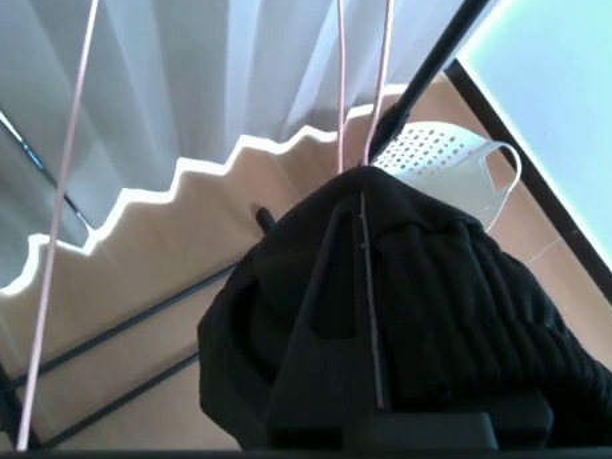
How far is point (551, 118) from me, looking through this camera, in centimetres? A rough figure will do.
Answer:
Point (551, 118) sits about 141cm away.
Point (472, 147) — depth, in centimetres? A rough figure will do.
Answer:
Close to 126cm.
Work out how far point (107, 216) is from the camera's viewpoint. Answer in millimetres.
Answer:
That's 1254mm.
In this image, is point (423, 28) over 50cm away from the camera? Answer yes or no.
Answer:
Yes
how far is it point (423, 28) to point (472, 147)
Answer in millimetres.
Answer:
Roughly 382mm.
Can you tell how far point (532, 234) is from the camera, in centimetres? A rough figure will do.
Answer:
Its depth is about 154cm.
